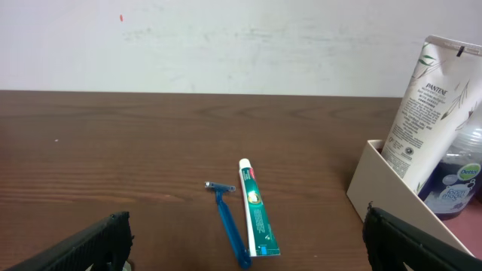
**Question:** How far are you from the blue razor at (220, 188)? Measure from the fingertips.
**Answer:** 9.6 in

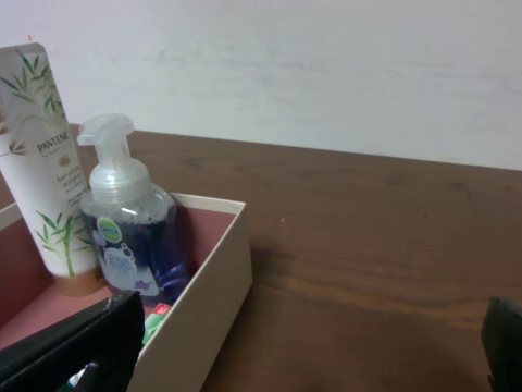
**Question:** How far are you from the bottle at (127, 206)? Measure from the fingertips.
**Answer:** 8.2 in

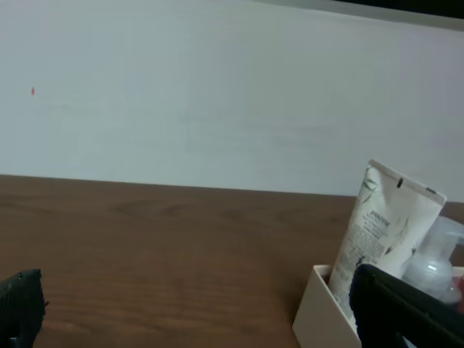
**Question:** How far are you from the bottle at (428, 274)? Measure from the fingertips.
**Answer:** 11.8 in

